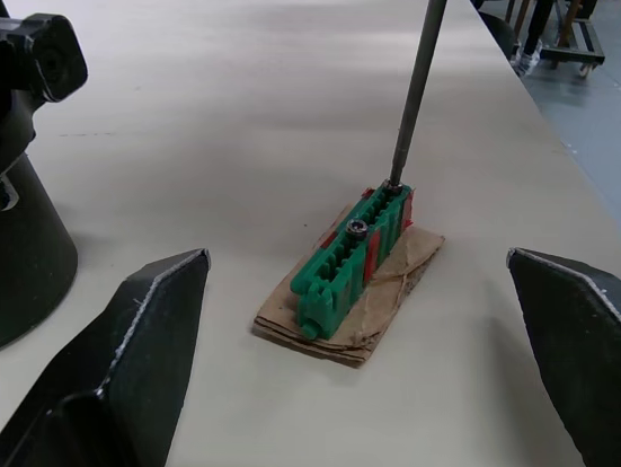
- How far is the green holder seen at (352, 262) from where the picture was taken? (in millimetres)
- 98 millimetres
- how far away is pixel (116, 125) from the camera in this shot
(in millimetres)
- 163 millimetres
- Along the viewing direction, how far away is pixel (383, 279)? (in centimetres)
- 10.8 centimetres
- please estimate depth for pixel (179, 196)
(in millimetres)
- 134 millimetres
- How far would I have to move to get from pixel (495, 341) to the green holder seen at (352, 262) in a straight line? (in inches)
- 1.4 inches
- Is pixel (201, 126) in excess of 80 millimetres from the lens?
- yes
